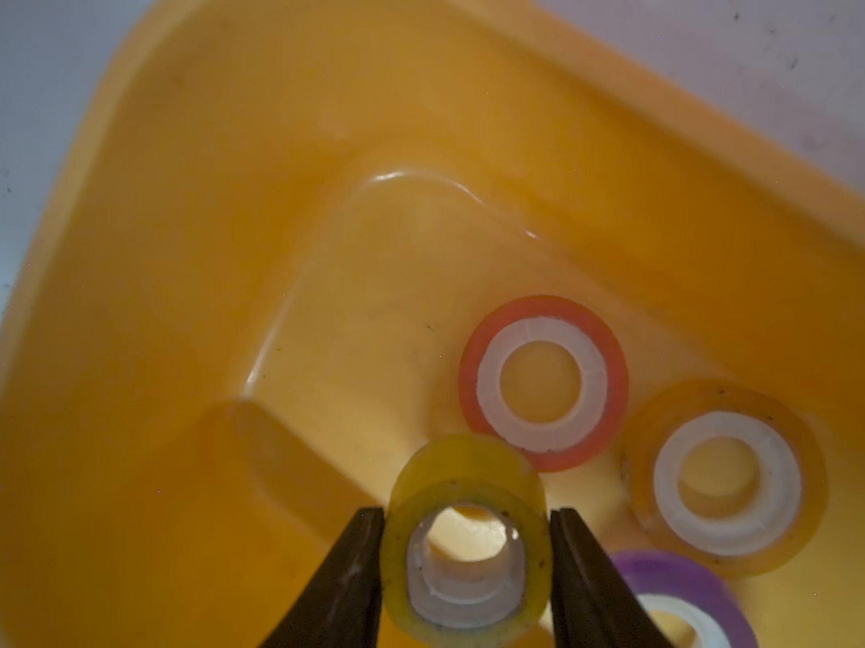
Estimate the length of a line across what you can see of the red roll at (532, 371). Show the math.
Physical size ≈ 5.4 cm
Edges: (472, 334), (619, 424)
Apparent size = √((619 − 472)² + (424 − 334)²) = 172 px
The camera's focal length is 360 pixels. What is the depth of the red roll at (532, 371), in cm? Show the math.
Depth = focal length × physical size / apparent size = 360 × 5.4 / 172 = 11.3 cm
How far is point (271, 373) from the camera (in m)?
0.137
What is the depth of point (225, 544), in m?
0.127
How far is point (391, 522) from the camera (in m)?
0.081
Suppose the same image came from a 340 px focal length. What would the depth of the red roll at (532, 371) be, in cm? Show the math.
Depth = focal length × physical size / apparent size = 340 × 5.4 / 172 = 10.7 cm
